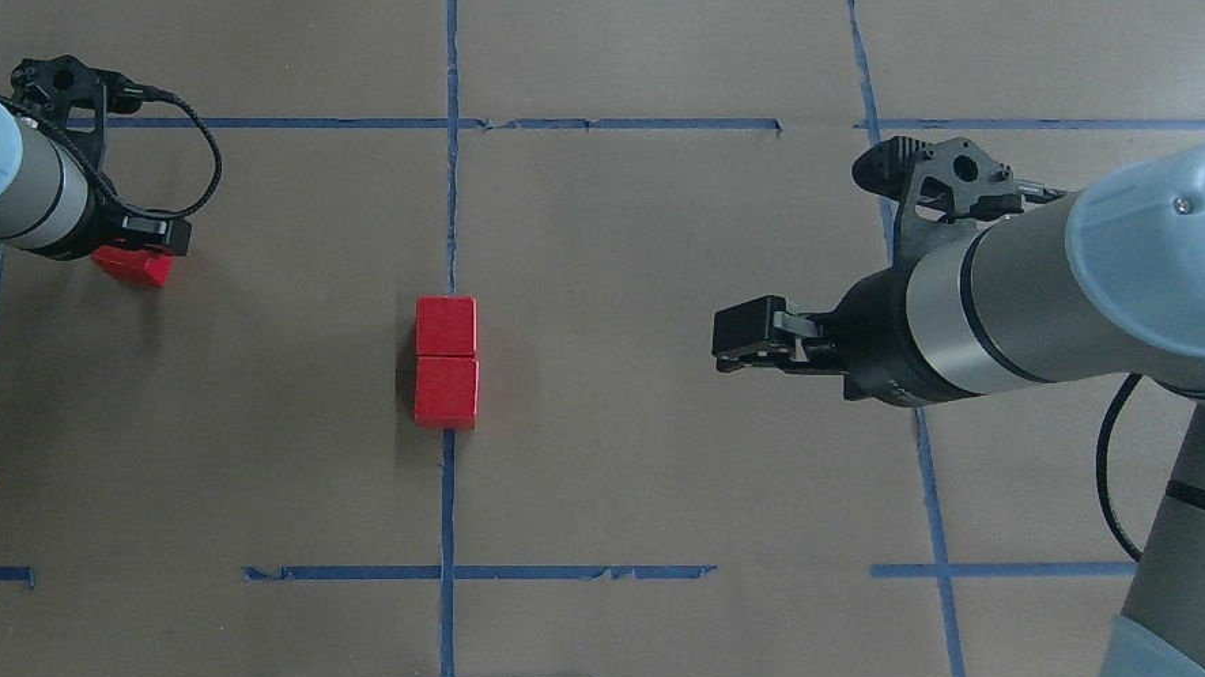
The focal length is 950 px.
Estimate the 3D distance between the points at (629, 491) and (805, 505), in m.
0.144
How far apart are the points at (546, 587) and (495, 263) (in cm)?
27.6
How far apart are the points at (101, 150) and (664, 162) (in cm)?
49.5
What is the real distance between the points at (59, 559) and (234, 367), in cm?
20.0
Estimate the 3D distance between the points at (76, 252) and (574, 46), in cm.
50.0
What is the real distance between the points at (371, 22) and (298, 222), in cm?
21.9
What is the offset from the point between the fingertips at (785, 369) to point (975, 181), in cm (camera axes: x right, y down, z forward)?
5.7, -11.7, -13.2
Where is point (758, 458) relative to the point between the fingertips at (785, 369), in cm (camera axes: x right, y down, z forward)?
3.0, 9.7, 15.9
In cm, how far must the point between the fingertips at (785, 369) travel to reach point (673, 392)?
19.0
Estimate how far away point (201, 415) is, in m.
0.797
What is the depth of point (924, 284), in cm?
45.2
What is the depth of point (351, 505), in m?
0.772
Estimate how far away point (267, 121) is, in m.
0.898
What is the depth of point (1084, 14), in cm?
94.2
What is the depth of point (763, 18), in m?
0.940
